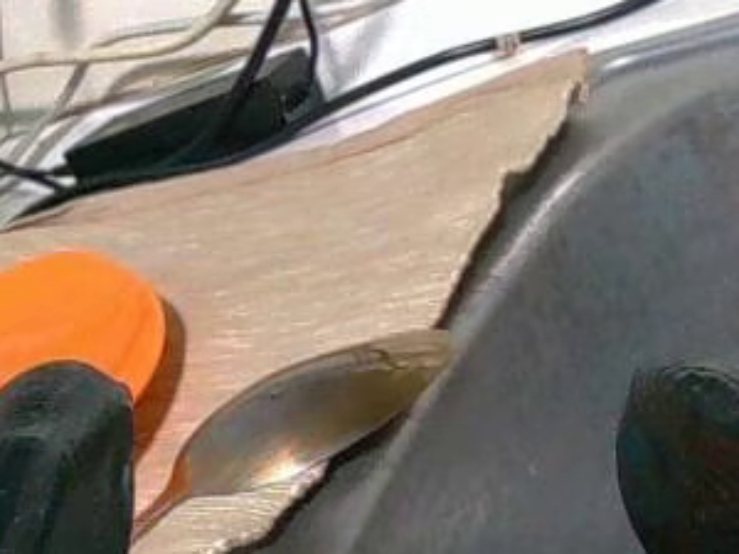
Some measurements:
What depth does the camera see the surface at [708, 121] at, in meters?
0.327 m
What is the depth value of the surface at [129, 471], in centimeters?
9.8 cm
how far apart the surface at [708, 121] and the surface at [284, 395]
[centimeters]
18.3 cm
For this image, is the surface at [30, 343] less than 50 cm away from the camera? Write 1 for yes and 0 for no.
1
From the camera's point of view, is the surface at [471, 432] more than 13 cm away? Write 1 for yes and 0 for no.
1
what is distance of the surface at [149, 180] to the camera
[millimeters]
507 mm
